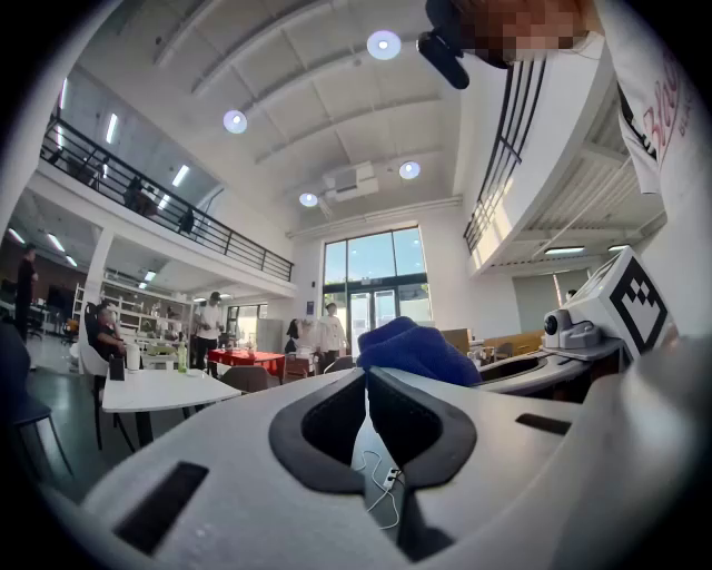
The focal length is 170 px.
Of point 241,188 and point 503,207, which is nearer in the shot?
point 503,207

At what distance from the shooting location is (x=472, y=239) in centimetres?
390.6

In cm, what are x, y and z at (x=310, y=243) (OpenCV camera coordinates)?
(-195.9, -157.2, 619.6)

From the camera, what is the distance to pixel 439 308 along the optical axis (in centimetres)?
423.9

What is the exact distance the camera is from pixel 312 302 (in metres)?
5.451

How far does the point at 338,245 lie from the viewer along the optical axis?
20.054ft

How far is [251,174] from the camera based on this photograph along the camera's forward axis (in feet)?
13.689

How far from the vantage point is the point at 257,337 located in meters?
5.305

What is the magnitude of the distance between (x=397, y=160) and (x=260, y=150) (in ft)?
13.793

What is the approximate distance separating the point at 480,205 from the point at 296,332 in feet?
19.752

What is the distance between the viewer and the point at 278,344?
5.328 m

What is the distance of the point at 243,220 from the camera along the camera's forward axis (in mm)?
4222

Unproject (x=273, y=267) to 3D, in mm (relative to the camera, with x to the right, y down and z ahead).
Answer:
(-2969, -553, 5226)

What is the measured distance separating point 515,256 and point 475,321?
194.2 cm

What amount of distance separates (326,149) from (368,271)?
12.926ft

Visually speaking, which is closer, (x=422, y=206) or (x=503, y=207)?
(x=503, y=207)

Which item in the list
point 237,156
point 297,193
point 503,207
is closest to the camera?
point 503,207
